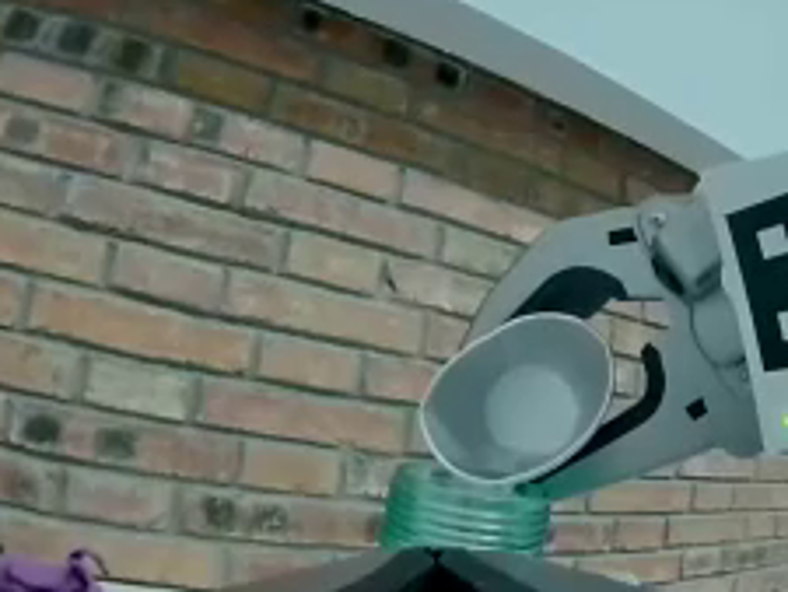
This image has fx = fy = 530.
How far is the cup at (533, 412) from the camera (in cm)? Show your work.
Physical span ≈ 6.3 cm
Endpoints: (466, 345), (573, 452)
Span in pixels = √((573 − 466)² + (452 − 345)²) = 151 px
Distance from the camera = focal length × physical span / span in pixels = 530 × 6.3 / 151 = 22.1 cm
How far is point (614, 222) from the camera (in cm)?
20.9
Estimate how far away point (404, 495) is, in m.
0.187
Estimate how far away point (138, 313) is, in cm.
50.6
